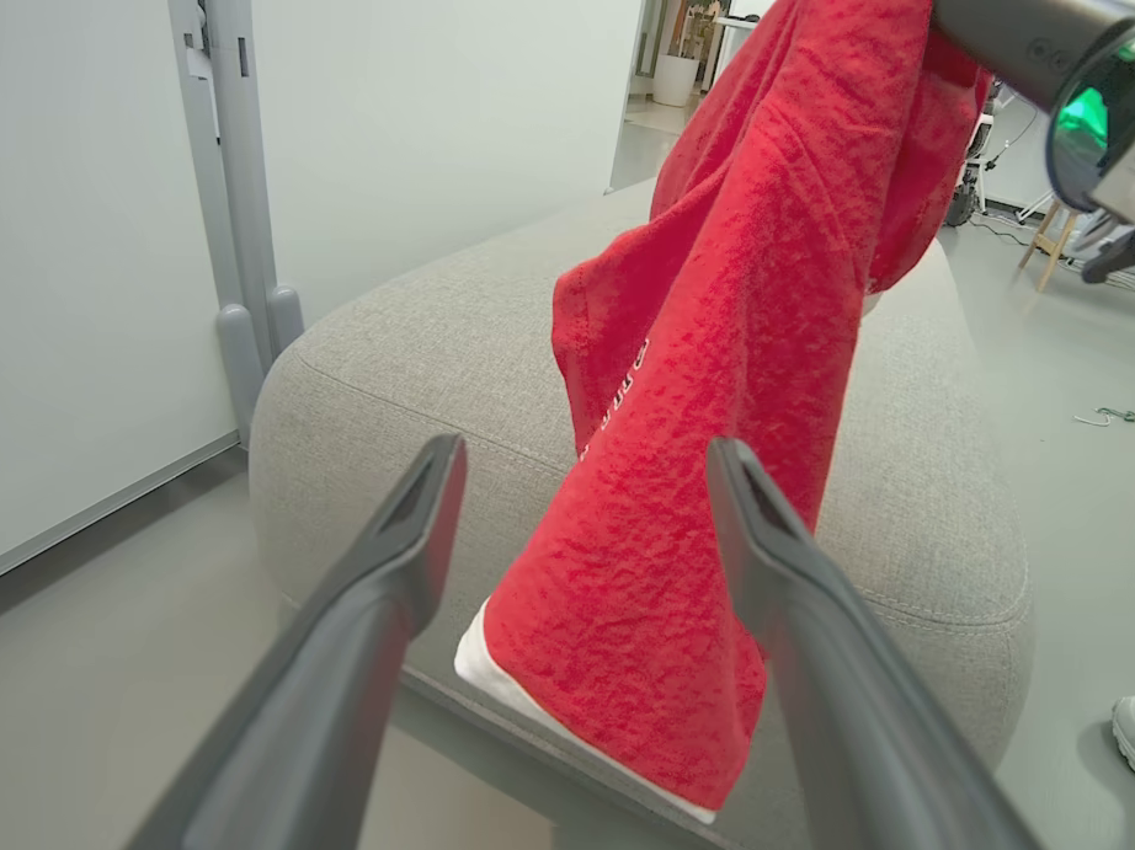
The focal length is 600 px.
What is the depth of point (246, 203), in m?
0.640
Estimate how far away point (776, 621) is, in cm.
7.8
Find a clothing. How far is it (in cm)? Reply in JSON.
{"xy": [707, 315], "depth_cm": 17.1}
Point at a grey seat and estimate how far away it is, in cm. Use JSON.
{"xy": [422, 364], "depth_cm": 41.1}
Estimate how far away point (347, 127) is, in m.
0.719
